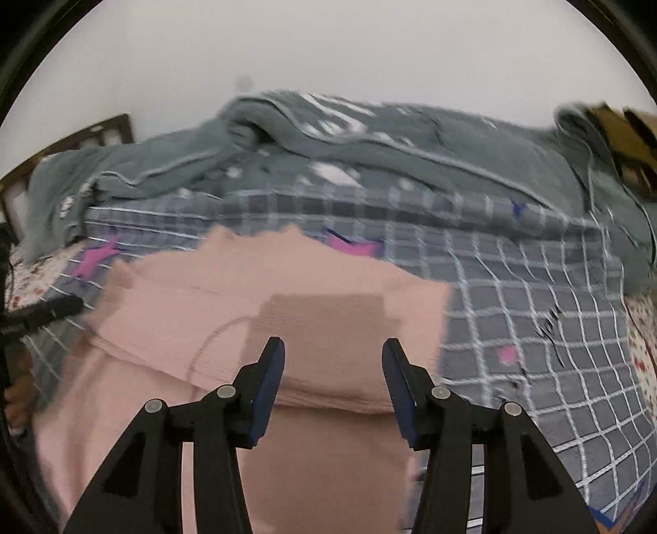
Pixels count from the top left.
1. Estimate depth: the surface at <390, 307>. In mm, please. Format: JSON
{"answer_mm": 217}
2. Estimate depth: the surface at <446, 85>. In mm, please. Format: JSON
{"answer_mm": 468}
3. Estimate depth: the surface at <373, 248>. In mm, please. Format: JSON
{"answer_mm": 319}
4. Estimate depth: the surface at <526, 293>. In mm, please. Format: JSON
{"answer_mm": 235}
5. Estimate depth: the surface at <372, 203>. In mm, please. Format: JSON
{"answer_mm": 315}
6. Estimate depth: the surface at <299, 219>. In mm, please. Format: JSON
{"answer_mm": 357}
